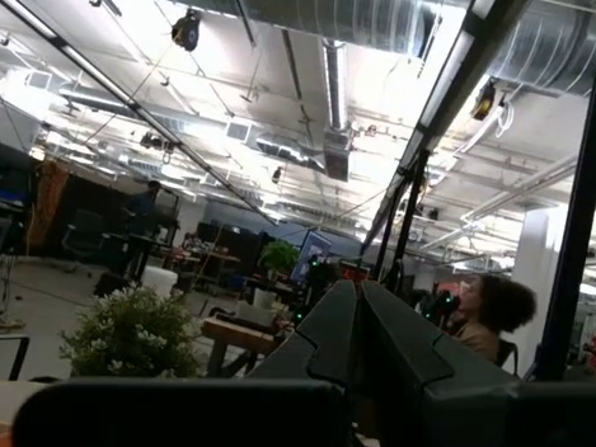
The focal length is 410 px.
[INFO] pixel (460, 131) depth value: 11.6 feet
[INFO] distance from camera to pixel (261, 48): 11.3 feet
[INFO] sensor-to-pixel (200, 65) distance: 13.2 feet
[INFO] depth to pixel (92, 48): 13.9 feet
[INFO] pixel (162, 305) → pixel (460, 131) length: 11.5 feet
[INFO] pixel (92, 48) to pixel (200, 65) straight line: 3.8 feet
